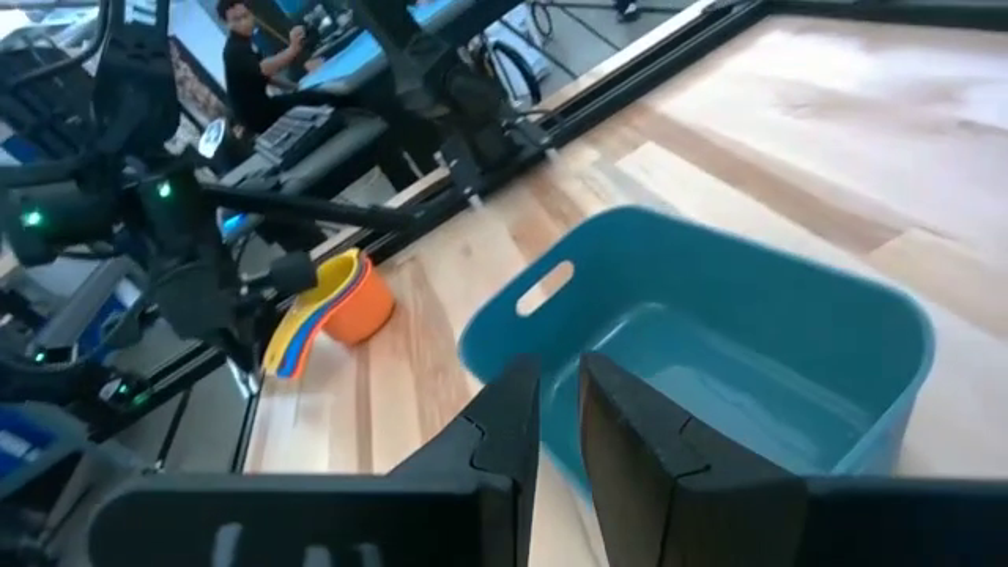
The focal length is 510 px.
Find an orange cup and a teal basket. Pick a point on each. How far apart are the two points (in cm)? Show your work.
Orange cup: at (363, 314), depth ≈ 51.3 cm
Teal basket: at (778, 344), depth ≈ 27.5 cm
Offset across the image ≈ 29.3 cm
Depth offset = 51.3 - 27.5 = 23.8 cm
Straight-line distance = √(offset across the image² + depth offset²) = √(29.3² + 23.8²) = 37.7 cm
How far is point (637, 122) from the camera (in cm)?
58.1
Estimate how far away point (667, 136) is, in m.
0.530
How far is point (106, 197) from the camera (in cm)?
39.8
